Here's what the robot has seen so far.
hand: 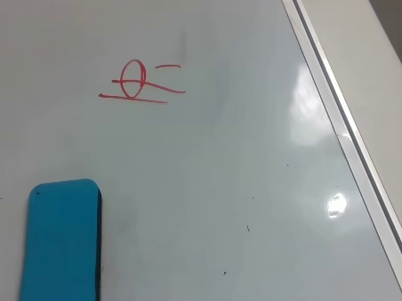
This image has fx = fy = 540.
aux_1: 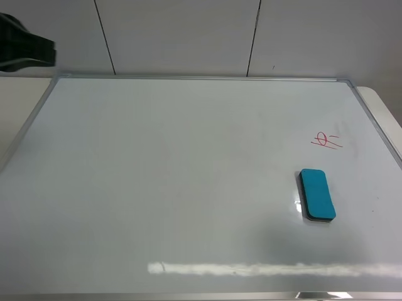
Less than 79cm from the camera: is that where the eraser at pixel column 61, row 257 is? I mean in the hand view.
yes
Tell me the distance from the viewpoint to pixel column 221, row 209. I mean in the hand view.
40.2cm
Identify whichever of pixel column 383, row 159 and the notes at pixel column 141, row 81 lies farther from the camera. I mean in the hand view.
the notes at pixel column 141, row 81
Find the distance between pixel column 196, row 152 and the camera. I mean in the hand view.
43.7cm
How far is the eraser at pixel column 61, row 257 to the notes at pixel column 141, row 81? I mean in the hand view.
18.5cm
